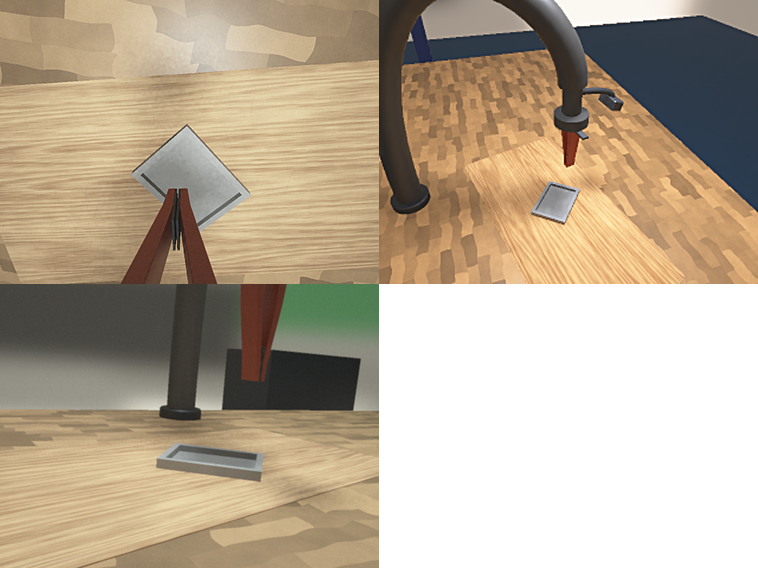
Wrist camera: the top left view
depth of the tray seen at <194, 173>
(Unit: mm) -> 272mm
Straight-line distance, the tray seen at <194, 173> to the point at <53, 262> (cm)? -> 24.6cm
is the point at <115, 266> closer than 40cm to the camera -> Yes
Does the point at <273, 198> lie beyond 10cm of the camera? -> Yes
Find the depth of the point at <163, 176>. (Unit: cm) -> 27.3cm
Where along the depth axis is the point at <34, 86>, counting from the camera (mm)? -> 241mm
